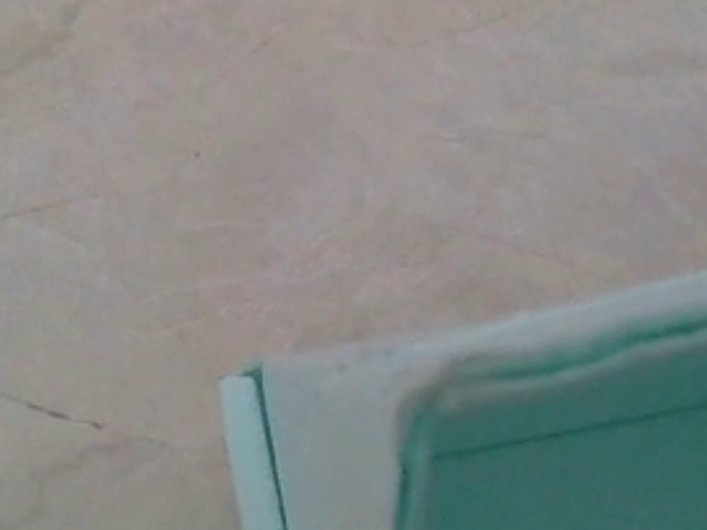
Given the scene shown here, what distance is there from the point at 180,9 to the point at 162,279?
103mm

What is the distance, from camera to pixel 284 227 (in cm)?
24.7

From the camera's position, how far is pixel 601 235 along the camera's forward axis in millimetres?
249

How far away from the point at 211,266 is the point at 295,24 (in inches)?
3.69

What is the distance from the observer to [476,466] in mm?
209

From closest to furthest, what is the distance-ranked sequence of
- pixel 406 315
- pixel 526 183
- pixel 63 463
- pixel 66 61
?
pixel 63 463, pixel 406 315, pixel 526 183, pixel 66 61

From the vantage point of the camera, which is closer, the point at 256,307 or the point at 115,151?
the point at 256,307

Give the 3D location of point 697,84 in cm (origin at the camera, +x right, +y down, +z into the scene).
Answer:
(9.7, -5.1, 28.7)

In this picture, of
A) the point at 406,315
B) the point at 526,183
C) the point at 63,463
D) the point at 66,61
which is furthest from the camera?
the point at 66,61

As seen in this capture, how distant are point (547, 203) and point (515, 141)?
23 mm

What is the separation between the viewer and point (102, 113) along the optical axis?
0.271 meters

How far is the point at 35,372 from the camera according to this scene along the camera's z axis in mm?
218

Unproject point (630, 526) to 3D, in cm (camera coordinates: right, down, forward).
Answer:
(5.5, 5.2, 20.3)

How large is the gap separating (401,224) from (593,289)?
4.8 centimetres

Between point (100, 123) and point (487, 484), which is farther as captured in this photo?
point (100, 123)

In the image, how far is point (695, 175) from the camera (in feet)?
0.864

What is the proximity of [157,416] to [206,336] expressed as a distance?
0.074 feet

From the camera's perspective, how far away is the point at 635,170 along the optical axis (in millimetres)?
264

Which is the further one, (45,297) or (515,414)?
(45,297)

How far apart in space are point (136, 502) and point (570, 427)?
0.293ft

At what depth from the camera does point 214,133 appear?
268 millimetres

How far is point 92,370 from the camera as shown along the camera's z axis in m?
0.219

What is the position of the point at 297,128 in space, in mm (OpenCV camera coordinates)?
(-15, -36, 270)
